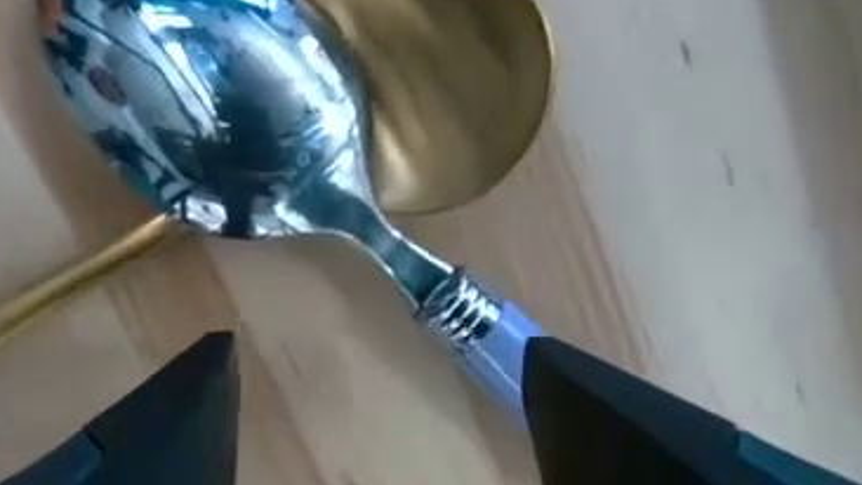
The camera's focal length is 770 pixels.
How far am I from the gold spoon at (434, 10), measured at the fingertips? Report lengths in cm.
5.0 cm
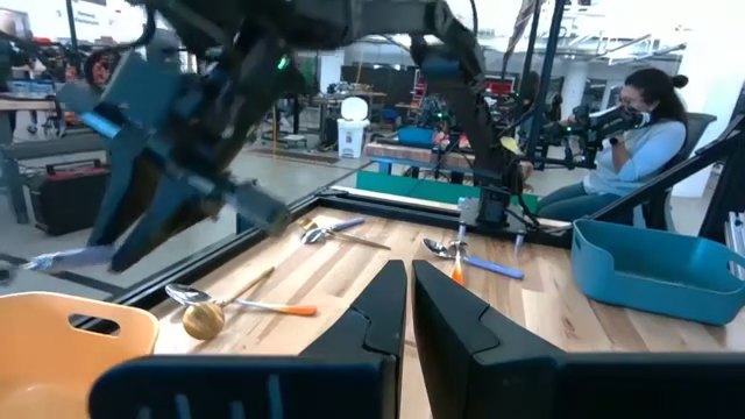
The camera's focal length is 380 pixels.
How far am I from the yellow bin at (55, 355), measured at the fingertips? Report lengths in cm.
33.2 cm
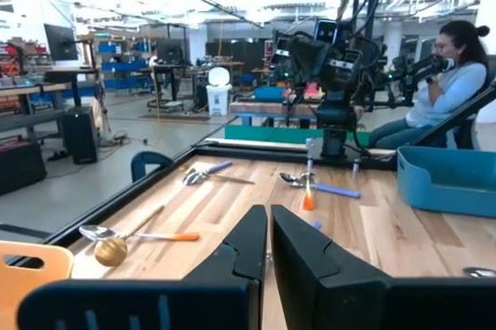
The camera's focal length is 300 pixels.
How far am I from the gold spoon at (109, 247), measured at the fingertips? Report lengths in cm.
34.2 cm
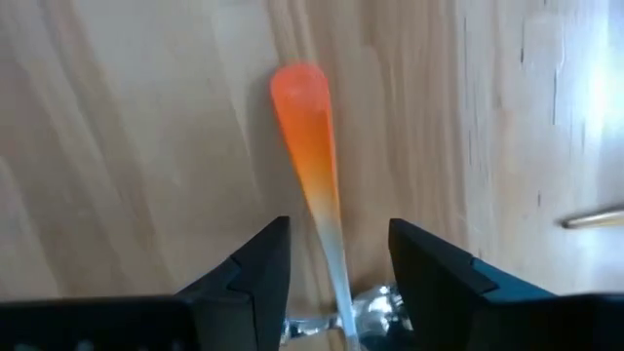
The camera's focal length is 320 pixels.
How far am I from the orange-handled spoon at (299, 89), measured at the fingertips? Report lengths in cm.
4.9 cm
